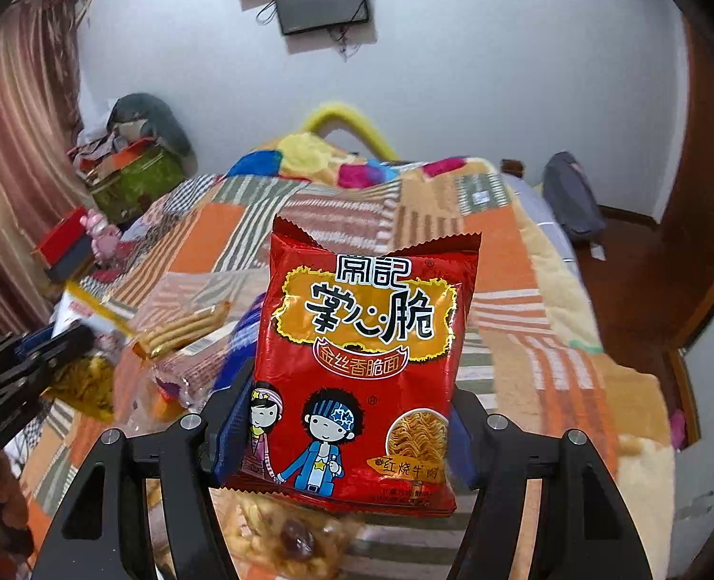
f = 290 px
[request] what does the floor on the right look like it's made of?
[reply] Dark brown wood
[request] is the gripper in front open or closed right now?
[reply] Partly open, gripping a packet
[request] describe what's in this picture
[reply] A black gripper holds up a snack packet with cartoon characters over a bed with a striped patchwork cover and other bagged snacks, while part of a second gripper holds a yellow and white packet at the left.
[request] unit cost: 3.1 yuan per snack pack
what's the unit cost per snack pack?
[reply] 3.1 yuan
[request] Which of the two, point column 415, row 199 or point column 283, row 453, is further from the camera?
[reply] point column 415, row 199
